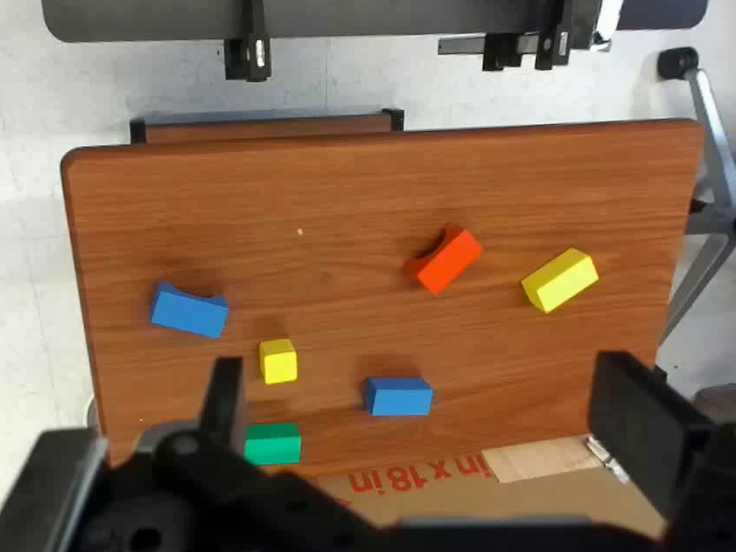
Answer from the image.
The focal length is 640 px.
**Shove the blue block @ column 397, row 398 away from the yellow oblong block @ column 561, row 280: does it go left or right in this picture?**
Left.

**If a divider were set up midway between the orange block @ column 446, row 258 and the yellow oblong block @ column 561, row 280, which compartment would the orange block @ column 446, row 258 end up in, from the camera's view: right or left?**
Left.

